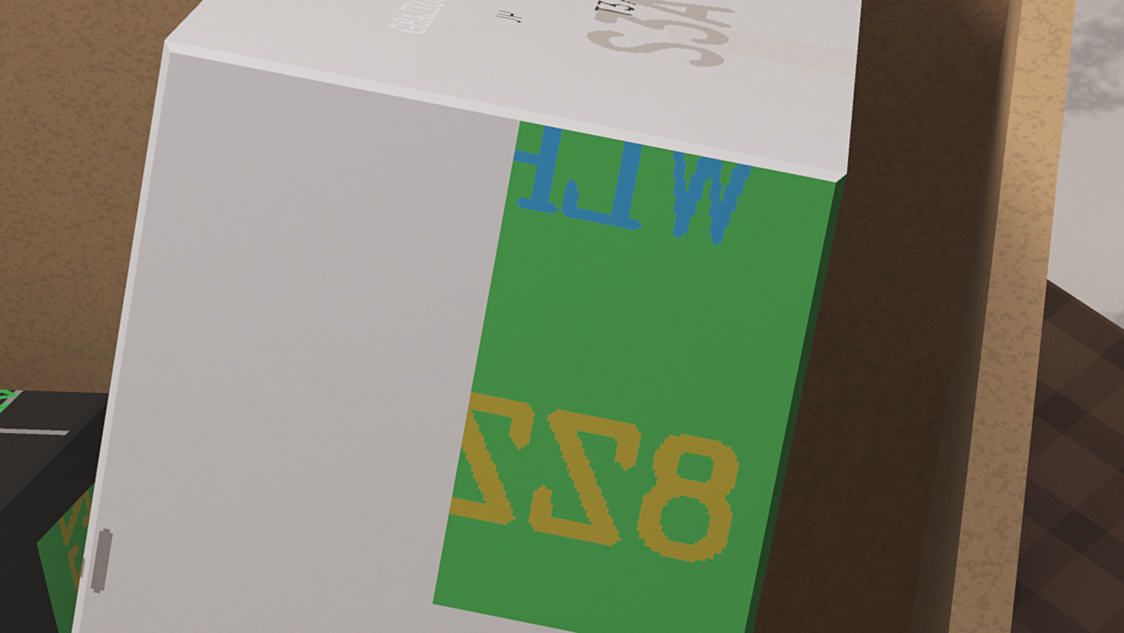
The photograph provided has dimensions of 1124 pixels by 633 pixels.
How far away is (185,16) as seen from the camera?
1.884 feet

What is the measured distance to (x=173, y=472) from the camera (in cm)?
38.2

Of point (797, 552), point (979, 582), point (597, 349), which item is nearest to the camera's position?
point (597, 349)

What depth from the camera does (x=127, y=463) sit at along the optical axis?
382 mm

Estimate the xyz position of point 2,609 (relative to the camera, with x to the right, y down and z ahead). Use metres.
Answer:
(-0.079, 0.041, 0.575)

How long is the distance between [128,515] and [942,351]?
0.772ft

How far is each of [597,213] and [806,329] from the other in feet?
0.07

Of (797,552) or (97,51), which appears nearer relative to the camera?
(97,51)

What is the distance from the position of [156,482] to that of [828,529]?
10.22 inches

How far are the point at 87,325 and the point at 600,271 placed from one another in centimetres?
26.0

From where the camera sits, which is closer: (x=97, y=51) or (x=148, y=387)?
(x=148, y=387)

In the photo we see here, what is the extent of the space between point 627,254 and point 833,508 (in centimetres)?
25.7

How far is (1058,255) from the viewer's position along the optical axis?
76.1cm

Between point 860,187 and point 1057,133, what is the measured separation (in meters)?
0.12

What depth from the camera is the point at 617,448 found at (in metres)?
0.38

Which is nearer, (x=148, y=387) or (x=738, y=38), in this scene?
(x=148, y=387)

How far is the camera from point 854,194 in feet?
1.90

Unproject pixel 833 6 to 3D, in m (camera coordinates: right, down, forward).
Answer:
(0.030, -0.034, 0.449)

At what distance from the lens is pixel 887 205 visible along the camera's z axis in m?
0.58

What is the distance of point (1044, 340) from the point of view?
2.446 ft

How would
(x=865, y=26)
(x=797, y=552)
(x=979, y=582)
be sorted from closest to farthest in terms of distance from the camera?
(x=979, y=582) < (x=865, y=26) < (x=797, y=552)

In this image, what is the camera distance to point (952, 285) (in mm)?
588

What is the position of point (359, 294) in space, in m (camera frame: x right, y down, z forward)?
(-0.019, -0.002, 0.376)
